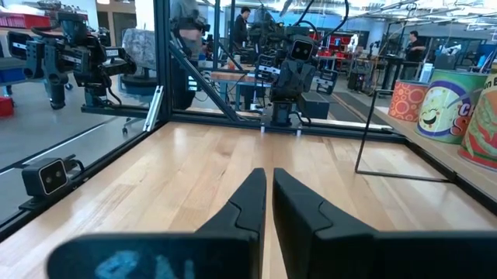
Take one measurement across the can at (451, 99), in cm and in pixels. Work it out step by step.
Actual span ~ 8.5 cm
Edge pixels: (437, 139), (461, 72)
Span in the image = sqrt((461 - 437)**2 + (139 - 72)**2) = 71 px
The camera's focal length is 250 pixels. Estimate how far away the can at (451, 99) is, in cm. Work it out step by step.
Distance from the camera = focal length * actual span / span in the image = 250 * 8.5 / 71 = 29.9 cm
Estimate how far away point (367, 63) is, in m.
4.62
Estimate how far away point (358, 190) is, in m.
0.48
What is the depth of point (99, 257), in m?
0.03
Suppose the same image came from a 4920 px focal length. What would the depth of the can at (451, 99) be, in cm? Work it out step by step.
Distance from the camera = focal length * actual span / span in the image = 4920 * 8.5 / 71 = 589.0 cm
